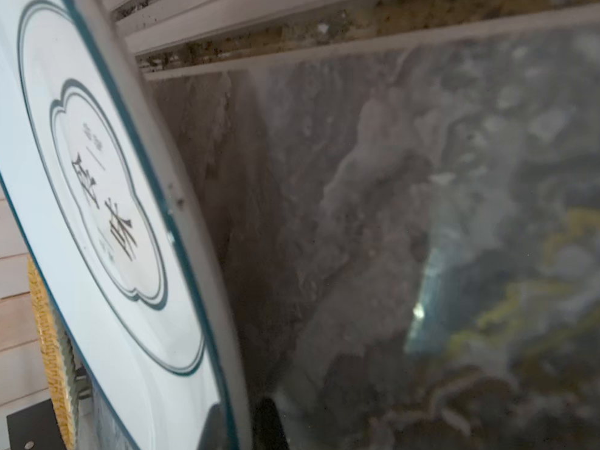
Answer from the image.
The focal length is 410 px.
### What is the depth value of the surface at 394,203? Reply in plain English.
I'd say 0.070 m.

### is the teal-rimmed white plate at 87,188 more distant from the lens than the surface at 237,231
yes

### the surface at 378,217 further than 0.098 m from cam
no

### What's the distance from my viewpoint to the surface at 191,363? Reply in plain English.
Somewhere near 0.128 m.

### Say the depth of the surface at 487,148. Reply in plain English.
It's about 0.058 m away.

